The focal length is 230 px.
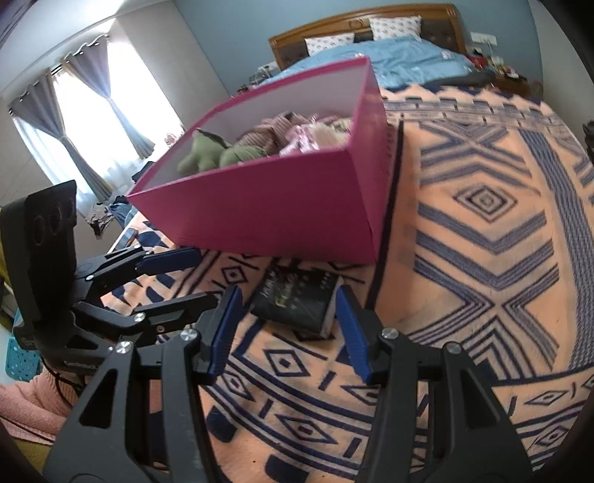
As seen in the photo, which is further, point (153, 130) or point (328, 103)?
point (153, 130)

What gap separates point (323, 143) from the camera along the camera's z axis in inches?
9.35

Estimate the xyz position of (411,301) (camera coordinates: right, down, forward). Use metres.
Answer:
(0.088, 0.049, 0.139)

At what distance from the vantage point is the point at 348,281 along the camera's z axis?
0.172 m

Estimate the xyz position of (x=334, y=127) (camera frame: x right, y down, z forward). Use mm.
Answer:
(57, -128, 254)

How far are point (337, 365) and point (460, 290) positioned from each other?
10.2 centimetres

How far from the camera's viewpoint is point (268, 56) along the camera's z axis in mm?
1911

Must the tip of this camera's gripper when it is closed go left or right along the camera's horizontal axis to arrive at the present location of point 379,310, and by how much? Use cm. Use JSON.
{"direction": "right", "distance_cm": 6.4}

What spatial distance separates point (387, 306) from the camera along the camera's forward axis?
0.479ft

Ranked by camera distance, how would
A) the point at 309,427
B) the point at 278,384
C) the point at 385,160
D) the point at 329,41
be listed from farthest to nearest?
1. the point at 329,41
2. the point at 385,160
3. the point at 278,384
4. the point at 309,427

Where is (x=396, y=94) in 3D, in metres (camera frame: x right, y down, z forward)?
(0.209, -0.265, 0.344)

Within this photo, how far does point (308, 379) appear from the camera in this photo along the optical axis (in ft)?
0.446

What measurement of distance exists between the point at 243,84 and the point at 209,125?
2.570 m

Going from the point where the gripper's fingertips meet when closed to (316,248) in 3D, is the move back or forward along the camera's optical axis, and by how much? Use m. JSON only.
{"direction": "forward", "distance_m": 0.049}

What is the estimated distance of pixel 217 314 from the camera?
0.089 meters

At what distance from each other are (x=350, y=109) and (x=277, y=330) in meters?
0.298

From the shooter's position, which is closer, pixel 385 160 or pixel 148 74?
pixel 385 160

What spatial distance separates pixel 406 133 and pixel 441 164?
0.082 metres

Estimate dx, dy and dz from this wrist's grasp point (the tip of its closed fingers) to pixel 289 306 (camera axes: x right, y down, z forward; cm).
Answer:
(0.0, 1.7, 3.0)

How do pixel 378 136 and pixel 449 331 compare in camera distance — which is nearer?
pixel 449 331

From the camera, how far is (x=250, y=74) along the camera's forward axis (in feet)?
7.177

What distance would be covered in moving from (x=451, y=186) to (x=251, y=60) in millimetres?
2705

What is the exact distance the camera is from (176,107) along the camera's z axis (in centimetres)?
206.1

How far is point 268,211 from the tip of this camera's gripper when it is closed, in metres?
0.061

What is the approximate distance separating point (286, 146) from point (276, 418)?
0.293m

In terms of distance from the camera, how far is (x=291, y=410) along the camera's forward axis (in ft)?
0.407

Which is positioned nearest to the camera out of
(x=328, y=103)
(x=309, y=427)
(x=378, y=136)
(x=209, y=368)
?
(x=209, y=368)
